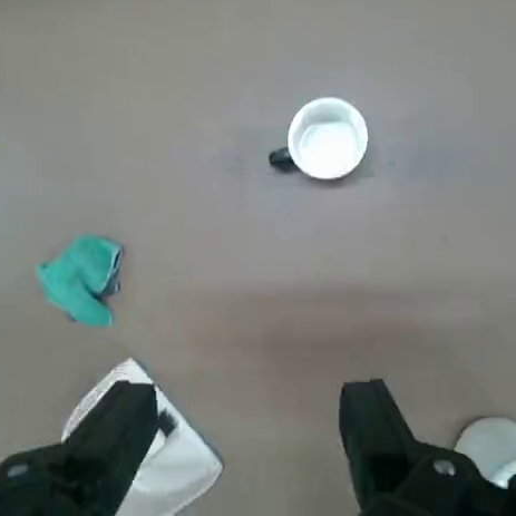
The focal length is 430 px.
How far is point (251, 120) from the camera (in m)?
0.605
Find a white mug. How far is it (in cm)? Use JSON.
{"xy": [328, 140], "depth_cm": 58.3}
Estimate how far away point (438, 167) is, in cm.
58.8
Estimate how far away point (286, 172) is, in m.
0.608
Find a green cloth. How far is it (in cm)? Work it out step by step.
Position in the image: (81, 278)
Endpoints: (73, 319), (82, 237)
Apparent size = sqrt((82 - 73)^2 + (319 - 237)^2) = 82 px
Actual size: about 12.1 cm
Distance from the camera = focal length * actual size / apparent size = 430 * 12.1 / 82 = 63.5 cm
